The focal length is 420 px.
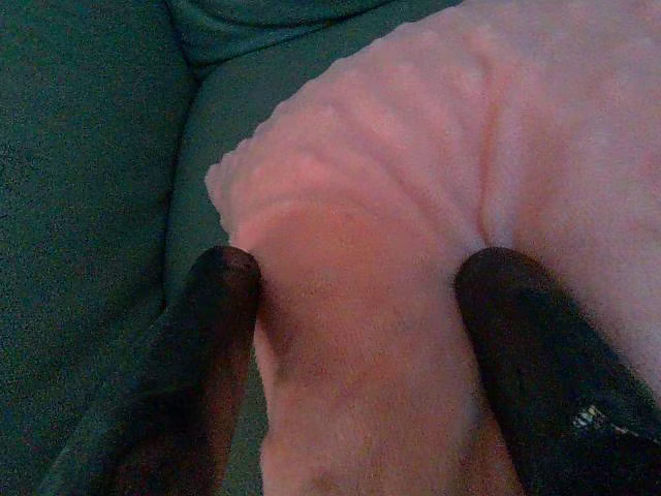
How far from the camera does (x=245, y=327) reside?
0.280 ft

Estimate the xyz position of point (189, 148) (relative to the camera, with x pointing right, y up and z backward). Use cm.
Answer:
(-10.8, 7.6, -30.8)

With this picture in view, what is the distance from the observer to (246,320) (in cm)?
8.6

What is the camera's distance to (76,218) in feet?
0.676

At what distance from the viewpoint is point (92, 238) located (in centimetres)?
21.0

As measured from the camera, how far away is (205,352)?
0.214 feet

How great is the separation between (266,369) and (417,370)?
3.4 cm

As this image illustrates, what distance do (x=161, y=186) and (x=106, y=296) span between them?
0.322 ft

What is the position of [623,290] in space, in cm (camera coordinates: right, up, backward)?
(5.3, -0.7, -7.6)

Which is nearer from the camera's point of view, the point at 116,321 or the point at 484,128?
the point at 484,128

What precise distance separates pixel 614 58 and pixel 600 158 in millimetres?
32

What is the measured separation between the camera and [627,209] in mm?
81

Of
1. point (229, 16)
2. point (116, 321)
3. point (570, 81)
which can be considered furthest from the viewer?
point (229, 16)

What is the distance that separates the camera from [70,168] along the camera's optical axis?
0.701ft

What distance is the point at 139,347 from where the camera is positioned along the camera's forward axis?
0.066m

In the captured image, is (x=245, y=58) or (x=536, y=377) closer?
(x=536, y=377)

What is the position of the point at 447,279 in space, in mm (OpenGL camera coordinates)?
(26, -7, -98)

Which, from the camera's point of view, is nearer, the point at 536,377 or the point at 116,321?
the point at 536,377

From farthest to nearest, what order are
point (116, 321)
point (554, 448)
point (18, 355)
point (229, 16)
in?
1. point (229, 16)
2. point (116, 321)
3. point (18, 355)
4. point (554, 448)

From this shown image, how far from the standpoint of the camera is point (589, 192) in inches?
3.45

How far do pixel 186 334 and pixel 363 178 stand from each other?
0.210ft

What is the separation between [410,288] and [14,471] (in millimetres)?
153

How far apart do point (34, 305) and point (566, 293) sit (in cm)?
19.6
